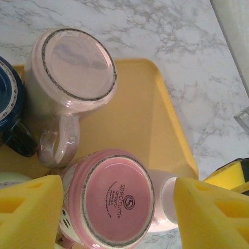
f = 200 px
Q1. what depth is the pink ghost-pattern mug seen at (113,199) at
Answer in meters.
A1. 0.169 m

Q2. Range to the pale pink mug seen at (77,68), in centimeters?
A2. 18.0 cm

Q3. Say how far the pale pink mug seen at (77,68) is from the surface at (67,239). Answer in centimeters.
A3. 15.4 cm

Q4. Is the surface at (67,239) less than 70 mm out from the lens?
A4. No

